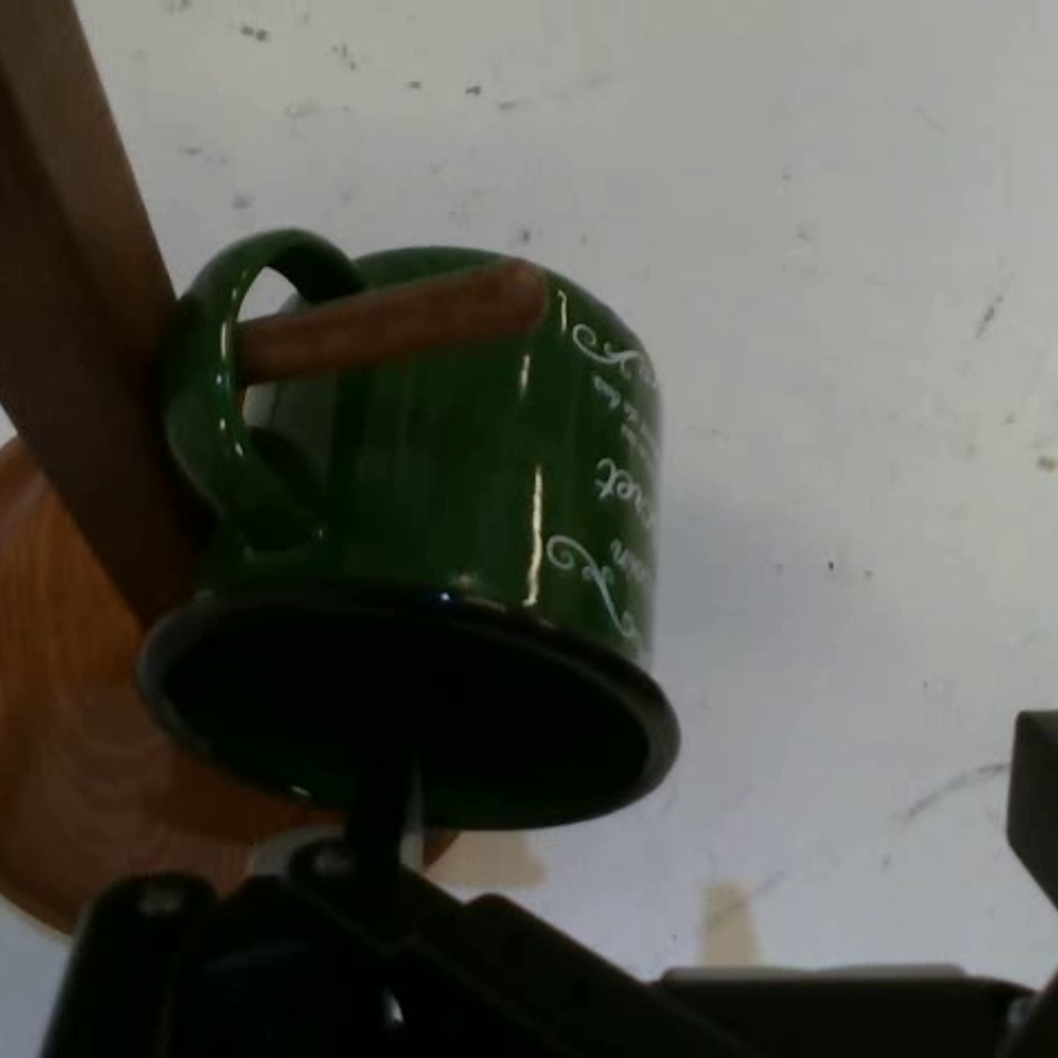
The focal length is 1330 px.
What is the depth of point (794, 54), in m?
0.41
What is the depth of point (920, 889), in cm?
31.0
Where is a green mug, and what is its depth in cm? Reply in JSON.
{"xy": [428, 567], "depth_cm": 19.4}
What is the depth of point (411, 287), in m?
0.18
